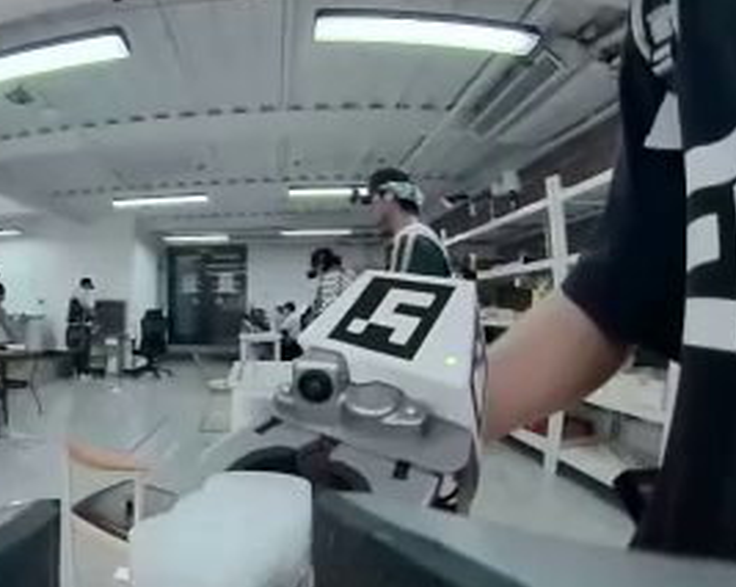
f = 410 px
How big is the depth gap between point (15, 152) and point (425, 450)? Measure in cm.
around 268 centimetres

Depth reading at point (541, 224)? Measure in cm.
around 378 centimetres

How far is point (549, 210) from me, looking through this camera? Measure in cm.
around 305 centimetres

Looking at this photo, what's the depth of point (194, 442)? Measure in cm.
around 304 centimetres

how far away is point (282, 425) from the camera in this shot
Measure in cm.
around 22 centimetres

